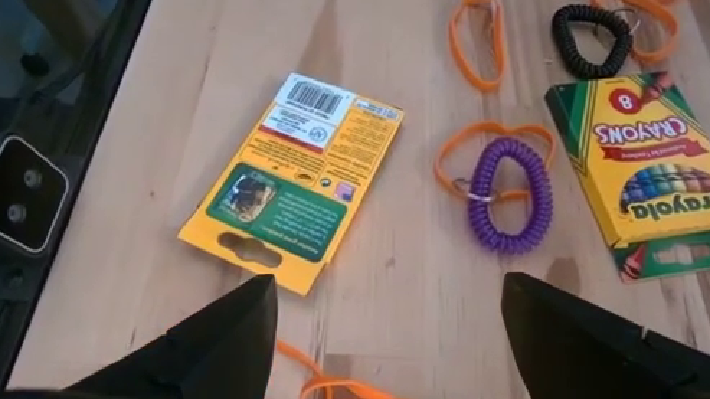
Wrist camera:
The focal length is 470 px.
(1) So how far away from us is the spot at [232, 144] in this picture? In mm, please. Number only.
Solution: 261
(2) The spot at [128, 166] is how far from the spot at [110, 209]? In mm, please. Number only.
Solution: 27
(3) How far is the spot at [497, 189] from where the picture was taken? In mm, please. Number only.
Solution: 243
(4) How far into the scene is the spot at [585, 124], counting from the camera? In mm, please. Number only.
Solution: 252
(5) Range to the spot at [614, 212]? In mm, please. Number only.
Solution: 228
